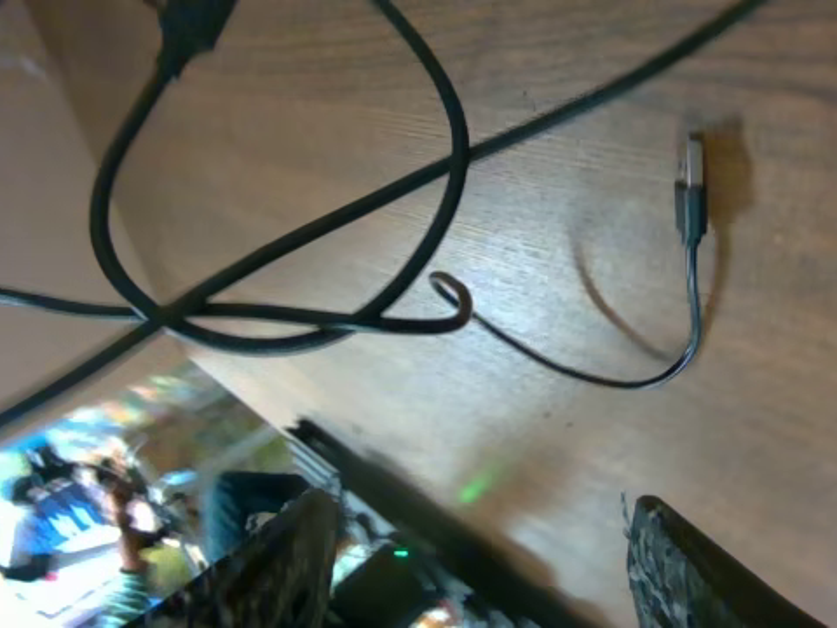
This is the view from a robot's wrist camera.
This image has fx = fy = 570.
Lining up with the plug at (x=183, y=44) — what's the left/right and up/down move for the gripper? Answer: 215 mm to the left and 79 mm up.
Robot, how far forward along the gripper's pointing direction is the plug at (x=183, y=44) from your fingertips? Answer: I'd say 363 mm.
